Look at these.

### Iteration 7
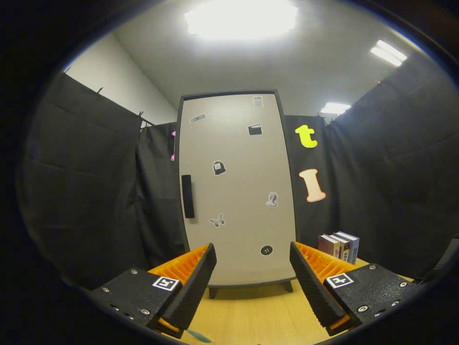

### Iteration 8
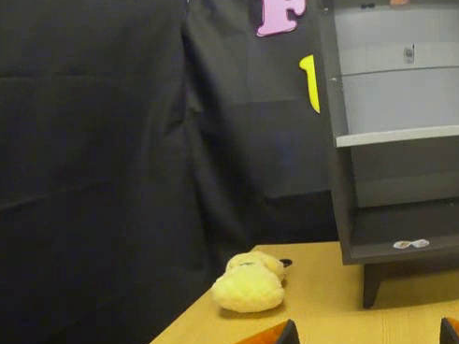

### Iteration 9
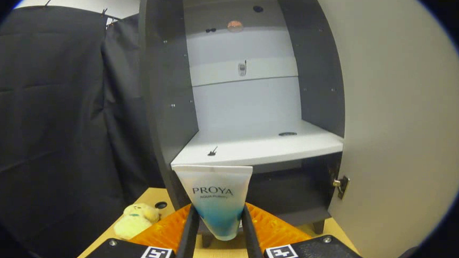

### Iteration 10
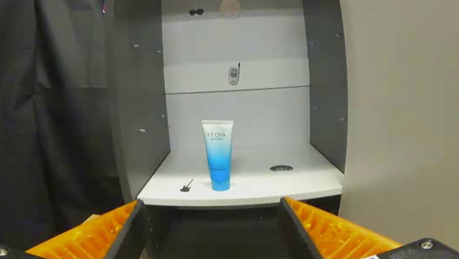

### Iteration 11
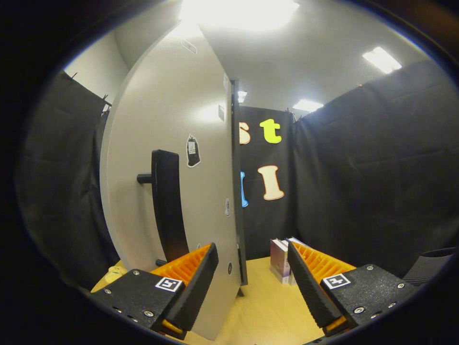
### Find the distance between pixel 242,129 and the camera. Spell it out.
One hundred thirty-one centimetres.

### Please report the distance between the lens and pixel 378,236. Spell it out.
Forty-four centimetres.

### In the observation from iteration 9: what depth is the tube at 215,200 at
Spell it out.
Eleven centimetres.

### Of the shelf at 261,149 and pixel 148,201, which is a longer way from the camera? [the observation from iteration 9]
Pixel 148,201.

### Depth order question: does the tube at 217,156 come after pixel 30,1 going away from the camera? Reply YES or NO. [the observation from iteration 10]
NO.

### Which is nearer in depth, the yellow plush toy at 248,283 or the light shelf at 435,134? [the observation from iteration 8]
The light shelf.

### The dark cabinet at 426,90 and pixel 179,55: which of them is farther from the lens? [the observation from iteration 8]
Pixel 179,55.

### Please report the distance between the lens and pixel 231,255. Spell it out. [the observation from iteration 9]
Thirty-one centimetres.

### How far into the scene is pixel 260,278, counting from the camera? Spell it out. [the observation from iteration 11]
Fifty-seven centimetres.

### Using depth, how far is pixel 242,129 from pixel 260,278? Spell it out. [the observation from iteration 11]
One hundred twenty-five centimetres.

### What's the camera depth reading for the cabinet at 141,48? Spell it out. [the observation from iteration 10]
Forty-seven centimetres.

